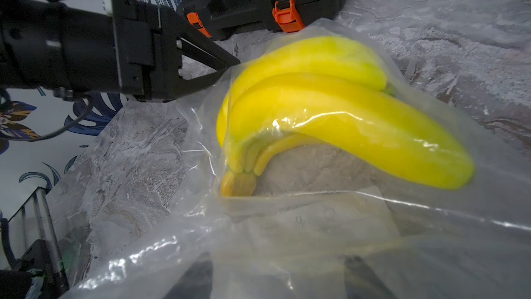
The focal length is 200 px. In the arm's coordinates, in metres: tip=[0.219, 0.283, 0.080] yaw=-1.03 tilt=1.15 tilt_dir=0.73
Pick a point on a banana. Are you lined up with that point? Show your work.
Banana: at (328, 103)
Spot straight below the gripper: (319, 281)
Error right in the image ≈ 0.035 m
Error up in the image ≈ 0.083 m
Image right, in the arm's axes = (cos(yaw), sin(yaw)) = (cos(-1.03), sin(-1.03)) = (0.515, -0.857)
Image up, in the arm's axes = (-sin(yaw), cos(yaw)) = (0.857, 0.515)
Move = error right × image right + error up × image up = 0.035 × (0.515, -0.857) + 0.083 × (0.857, 0.515) = (0.089, 0.013) m
Goal = tip + move = (0.219, 0.283) + (0.089, 0.013) = (0.308, 0.296) m
Distance to move = √(0.089² + 0.013²) = 0.090 m
Lined up (within 0.02 m)? 0.090 ≥ 0.02, so no
